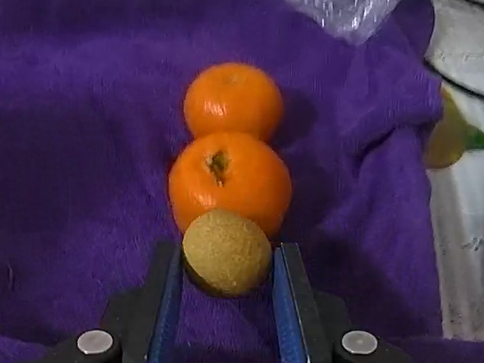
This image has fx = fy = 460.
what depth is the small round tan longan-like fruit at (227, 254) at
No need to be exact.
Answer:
It's roughly 11 cm from the lens.
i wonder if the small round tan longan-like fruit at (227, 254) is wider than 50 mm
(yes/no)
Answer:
no
